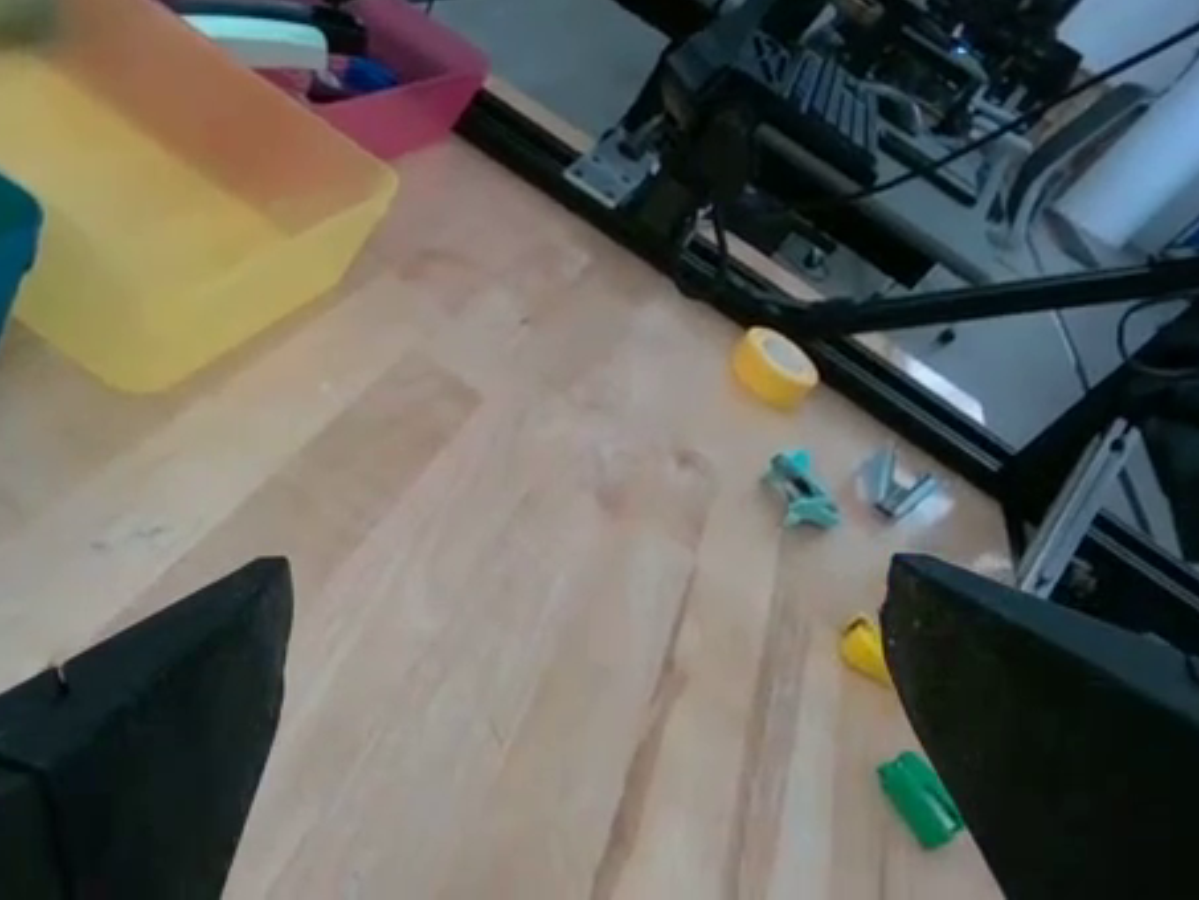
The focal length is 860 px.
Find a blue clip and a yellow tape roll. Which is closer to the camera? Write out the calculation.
Blue clip: pixel (790, 477), depth: about 52.5 cm
Yellow tape roll: pixel (771, 366), depth: about 60.1 cm
Comparison: 52.5 < 60.1
Closer: blue clip
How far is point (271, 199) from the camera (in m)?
0.479
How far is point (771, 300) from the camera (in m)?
0.682
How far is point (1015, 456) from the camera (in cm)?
68.2
